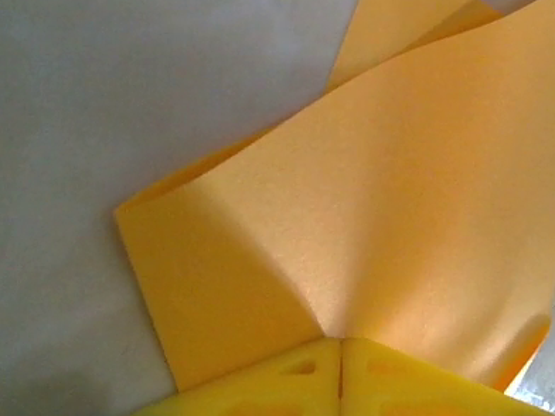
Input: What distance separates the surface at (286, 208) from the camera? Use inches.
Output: ~2.8 inches
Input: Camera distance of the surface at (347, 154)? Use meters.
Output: ~0.075 meters
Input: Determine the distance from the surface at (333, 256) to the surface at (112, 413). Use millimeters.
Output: ~35 millimeters
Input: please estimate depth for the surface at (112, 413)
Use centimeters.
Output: ~7.0 centimeters
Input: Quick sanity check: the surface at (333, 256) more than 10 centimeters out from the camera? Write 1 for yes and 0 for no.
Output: 0
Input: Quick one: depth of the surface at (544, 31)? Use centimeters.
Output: ~9.3 centimeters
